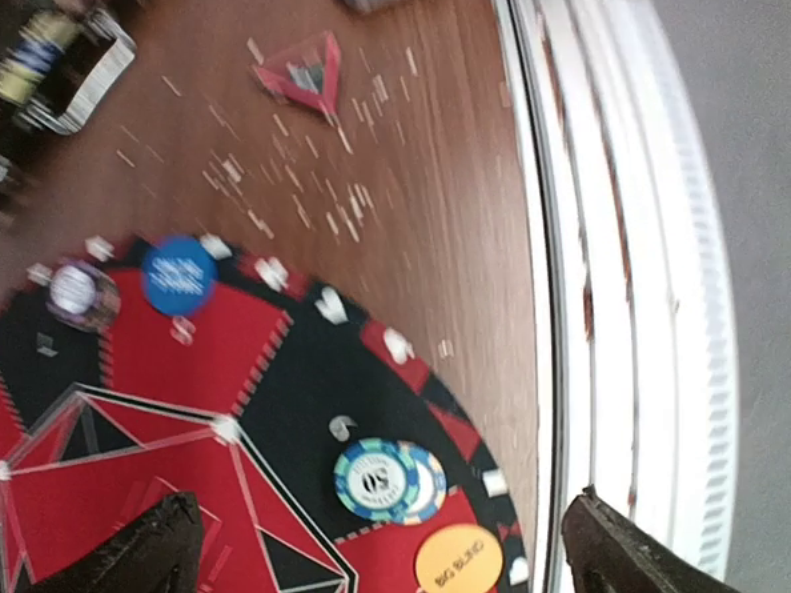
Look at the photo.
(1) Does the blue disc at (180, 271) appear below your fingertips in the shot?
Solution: No.
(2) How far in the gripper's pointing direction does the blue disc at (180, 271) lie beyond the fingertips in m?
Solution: Along where the gripper points, the separation between its tips and the blue disc at (180, 271) is 0.174 metres.
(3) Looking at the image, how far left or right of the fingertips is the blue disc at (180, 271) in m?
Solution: The TCP must translate sideways to align with the blue disc at (180, 271), by 0.125 metres left.
